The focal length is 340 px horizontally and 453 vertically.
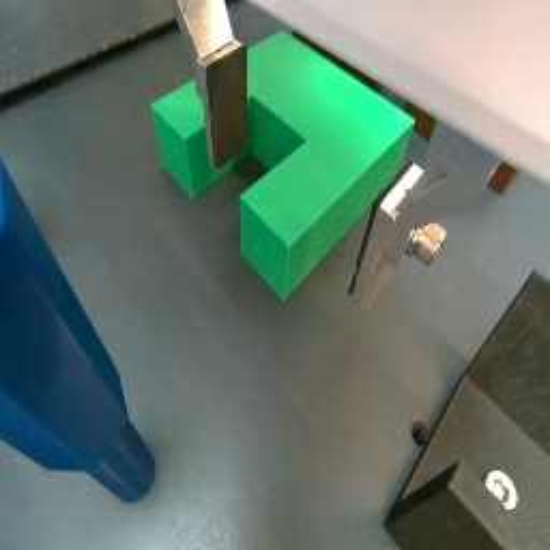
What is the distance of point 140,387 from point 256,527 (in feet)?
0.198

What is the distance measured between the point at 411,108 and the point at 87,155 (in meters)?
0.206

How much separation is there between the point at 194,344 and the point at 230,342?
16mm

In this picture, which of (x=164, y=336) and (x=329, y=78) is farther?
(x=329, y=78)

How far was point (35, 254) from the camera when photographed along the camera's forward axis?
0.049m

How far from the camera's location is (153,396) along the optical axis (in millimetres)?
134

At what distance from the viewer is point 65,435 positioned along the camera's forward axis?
6.6 cm

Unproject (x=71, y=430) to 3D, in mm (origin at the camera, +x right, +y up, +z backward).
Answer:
(-40, -23, -67)

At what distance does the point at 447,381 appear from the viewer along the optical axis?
14.4cm

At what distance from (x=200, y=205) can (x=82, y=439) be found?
0.411 feet

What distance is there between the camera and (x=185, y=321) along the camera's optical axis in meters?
0.151

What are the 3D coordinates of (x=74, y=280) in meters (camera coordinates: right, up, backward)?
(-0.092, -0.001, -0.157)

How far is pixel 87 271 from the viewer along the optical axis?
0.526 feet

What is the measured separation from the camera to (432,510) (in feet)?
0.287

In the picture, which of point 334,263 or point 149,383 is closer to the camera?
point 149,383

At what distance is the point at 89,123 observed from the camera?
212mm

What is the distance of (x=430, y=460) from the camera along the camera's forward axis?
0.399 ft

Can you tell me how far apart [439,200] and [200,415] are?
10.1 centimetres

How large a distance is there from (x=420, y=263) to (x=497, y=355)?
0.052 m

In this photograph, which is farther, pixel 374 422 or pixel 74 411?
pixel 374 422

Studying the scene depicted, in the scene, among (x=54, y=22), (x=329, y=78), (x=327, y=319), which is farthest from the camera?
(x=54, y=22)

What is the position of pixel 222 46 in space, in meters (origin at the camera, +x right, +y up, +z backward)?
(-0.020, 0.076, -0.147)

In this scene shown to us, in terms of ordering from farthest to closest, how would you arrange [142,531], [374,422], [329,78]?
[329,78] → [374,422] → [142,531]
